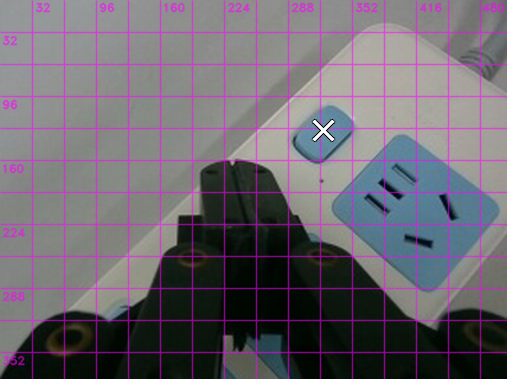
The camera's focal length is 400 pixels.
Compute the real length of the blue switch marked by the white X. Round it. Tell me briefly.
close to 2 centimeters
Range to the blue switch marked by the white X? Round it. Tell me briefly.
Approximately 12 centimeters.
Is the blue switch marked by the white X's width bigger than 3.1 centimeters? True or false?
False
